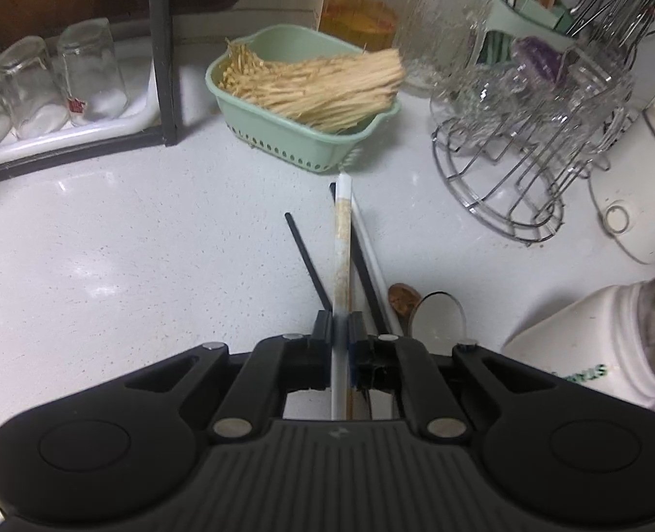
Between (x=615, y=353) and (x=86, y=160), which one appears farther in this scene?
(x=86, y=160)

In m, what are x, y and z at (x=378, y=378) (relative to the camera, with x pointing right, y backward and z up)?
(0.015, -0.108, -0.035)

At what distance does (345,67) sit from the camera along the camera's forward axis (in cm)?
24.6

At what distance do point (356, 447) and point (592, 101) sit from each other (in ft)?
1.314

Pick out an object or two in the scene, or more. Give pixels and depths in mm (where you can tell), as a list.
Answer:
- metal spoon (438, 319): 233 mm
- white chopstick (343, 241)
- wooden spoon (402, 299): 254 mm

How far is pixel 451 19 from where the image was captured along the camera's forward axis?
11.10 inches

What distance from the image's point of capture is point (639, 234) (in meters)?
0.320

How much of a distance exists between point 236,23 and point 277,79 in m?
0.172

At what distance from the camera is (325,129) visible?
10.38 inches

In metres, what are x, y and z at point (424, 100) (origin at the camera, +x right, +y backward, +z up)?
(0.111, -0.378, 0.189)

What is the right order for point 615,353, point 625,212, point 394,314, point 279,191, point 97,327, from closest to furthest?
point 615,353
point 97,327
point 394,314
point 279,191
point 625,212

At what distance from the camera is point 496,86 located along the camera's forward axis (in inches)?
10.25

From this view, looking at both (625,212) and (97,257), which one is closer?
(97,257)

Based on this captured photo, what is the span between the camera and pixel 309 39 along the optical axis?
0.292m

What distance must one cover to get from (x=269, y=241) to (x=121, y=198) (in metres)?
0.121

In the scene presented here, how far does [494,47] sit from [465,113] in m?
0.130

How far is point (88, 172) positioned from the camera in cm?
24.6

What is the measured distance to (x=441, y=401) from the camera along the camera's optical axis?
7.1 cm
